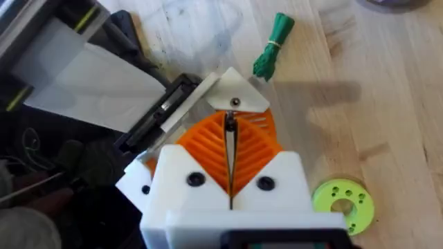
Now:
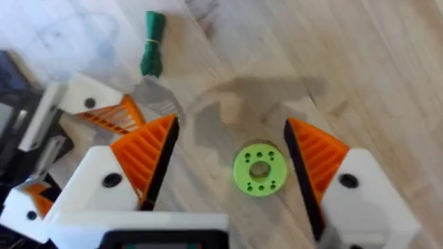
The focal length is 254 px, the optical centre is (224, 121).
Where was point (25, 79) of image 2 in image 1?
[138, 46]
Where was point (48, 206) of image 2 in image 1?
hidden
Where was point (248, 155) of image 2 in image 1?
[335, 188]
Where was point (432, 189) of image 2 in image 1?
out of view
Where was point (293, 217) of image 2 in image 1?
out of view
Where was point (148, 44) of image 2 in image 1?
[270, 46]
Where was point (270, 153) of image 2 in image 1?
[360, 195]
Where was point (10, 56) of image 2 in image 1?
[131, 19]
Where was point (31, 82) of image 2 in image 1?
[143, 49]
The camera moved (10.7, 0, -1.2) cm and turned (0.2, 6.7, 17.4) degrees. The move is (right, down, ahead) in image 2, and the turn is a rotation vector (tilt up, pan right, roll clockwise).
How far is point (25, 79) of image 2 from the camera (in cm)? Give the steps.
Match in image 1: (138, 46)
Lens distortion: small
Without the rotation = (138, 46) rotated by (-0.2, -6.7, -17.4) degrees = (84, 78)
Disparity in x = 84 − 25 = 59 px
Pixels from centre = 84 − 224 = -140 px
Depth = (focal length × move right − pixels from centre × move ahead) / disparity = (254 × 10.7 − (-140) × (-1.2)) / 59 = (2717.8 − 168) / 59 = 2549.8 / 59 = 43.2 cm
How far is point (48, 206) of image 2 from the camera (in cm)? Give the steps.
Match in image 1: hidden, so can't triangulate
Depth by eye ≈ 26.7 cm
